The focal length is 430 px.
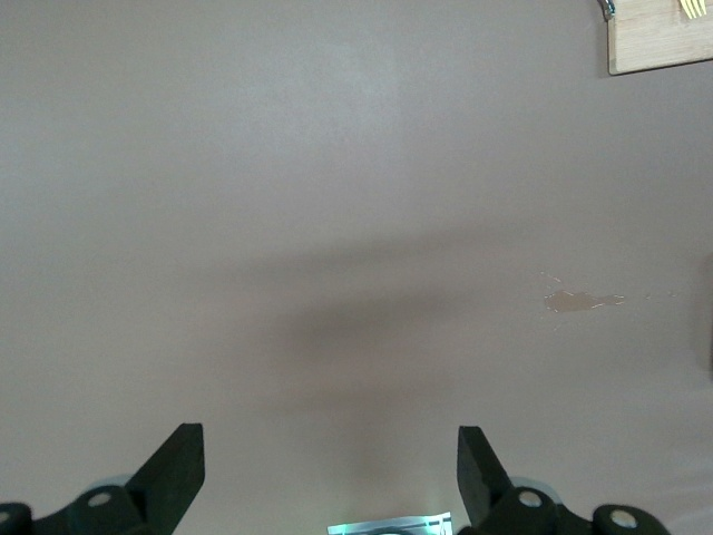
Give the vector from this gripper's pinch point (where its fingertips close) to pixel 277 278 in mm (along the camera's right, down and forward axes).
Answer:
(-97, -55, 404)

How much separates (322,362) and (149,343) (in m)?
0.238

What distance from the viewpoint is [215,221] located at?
54.7 cm

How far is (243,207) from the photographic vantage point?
1.781 ft

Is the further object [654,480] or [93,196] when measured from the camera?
[654,480]

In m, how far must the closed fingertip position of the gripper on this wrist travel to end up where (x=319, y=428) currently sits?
0.496

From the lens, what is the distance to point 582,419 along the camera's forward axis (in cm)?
63.1

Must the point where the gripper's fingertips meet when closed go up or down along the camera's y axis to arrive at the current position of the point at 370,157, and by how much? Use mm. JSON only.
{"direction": "up", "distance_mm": 203}

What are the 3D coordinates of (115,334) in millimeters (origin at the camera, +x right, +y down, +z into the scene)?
(-334, 85, 585)

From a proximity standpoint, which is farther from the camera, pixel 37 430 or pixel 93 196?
pixel 37 430

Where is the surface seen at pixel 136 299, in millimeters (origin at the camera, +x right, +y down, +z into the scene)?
(-298, 36, 572)

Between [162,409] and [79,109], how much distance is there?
40.8 centimetres

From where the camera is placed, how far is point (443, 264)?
56.7cm

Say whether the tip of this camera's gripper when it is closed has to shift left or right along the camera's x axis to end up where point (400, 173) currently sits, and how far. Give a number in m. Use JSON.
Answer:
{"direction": "right", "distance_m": 0.060}

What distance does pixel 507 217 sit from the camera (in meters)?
0.552

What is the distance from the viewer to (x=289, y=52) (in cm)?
49.5

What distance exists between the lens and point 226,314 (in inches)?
22.85

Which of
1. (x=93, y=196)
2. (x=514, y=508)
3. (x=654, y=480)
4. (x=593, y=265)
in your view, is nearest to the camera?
(x=514, y=508)

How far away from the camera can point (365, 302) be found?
1.900ft

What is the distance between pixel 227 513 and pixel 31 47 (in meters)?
0.677

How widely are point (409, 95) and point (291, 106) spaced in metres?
0.141

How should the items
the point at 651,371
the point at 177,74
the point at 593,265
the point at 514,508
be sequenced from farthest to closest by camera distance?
1. the point at 651,371
2. the point at 593,265
3. the point at 177,74
4. the point at 514,508

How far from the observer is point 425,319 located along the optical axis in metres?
0.587

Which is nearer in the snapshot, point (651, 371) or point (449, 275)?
point (449, 275)

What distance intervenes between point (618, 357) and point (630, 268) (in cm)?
13.1

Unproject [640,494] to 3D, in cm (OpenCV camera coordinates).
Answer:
(43.7, 34.6, 66.7)

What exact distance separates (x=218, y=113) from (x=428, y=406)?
0.479 meters
